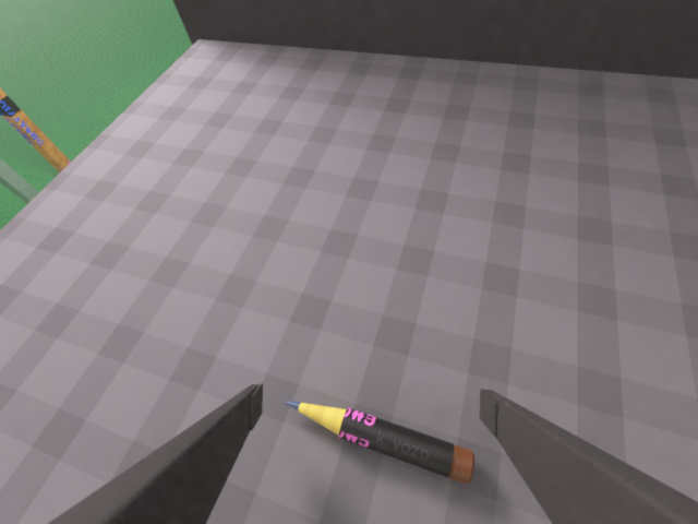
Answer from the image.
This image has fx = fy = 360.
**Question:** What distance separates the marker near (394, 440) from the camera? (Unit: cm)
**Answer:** Somewhere near 15.0 cm.

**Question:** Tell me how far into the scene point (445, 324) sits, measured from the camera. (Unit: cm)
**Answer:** It's about 19.0 cm away.

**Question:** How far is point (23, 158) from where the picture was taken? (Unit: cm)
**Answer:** I'd say 150.9 cm.

